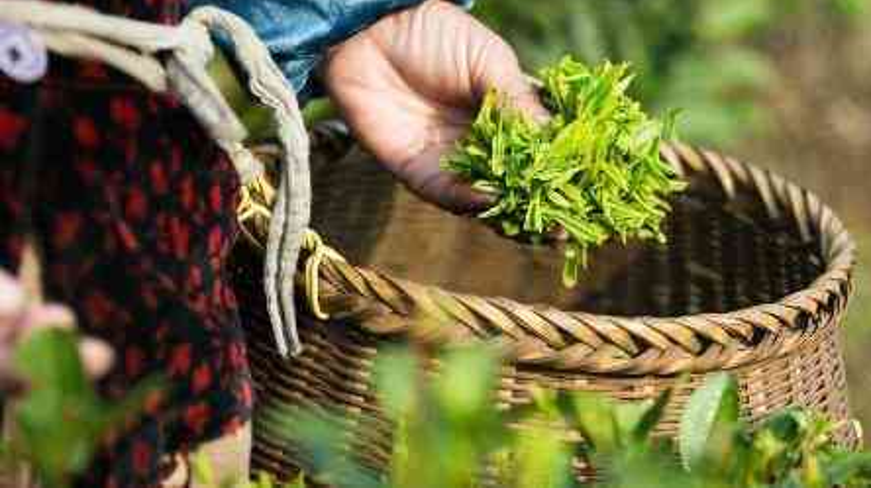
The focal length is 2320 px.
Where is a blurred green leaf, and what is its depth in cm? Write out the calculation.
Pixel: (709, 420)
Edges: (689, 469), (726, 373)
Apparent span = √((726 − 689)² + (469 − 373)²) = 103 px
Actual span ≈ 3.8 cm
Depth = focal length × actual span ÷ apparent span = 2320 × 3.8 ÷ 103 = 85.6 cm
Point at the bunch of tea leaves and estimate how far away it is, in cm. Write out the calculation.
Pixel: (571, 163)
Edges: (456, 151), (673, 173)
Apparent span = √((673 − 456)² + (173 − 151)²) = 218 px
Actual span ≈ 10.1 cm
Depth = focal length × actual span ÷ apparent span = 2320 × 10.1 ÷ 218 = 107.5 cm
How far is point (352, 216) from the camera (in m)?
1.290
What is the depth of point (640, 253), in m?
1.317
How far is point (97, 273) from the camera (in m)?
0.803
